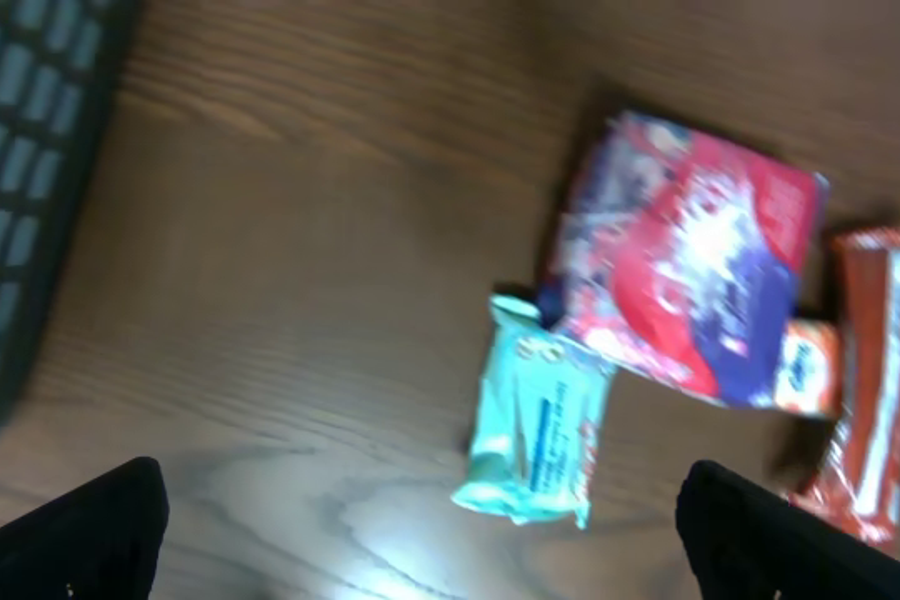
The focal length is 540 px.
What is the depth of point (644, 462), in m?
0.330
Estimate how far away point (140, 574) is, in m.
0.093
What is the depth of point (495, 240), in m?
0.332
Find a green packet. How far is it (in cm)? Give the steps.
Pixel: (545, 377)
Edges: (481, 403), (597, 427)
Size in the image = sqrt((597 - 481)^2 + (427 - 403)^2) = 118 px
True size: about 6.5 cm
Distance = focal length * true size / size in the image = 540 * 6.5 / 118 = 29.7 cm
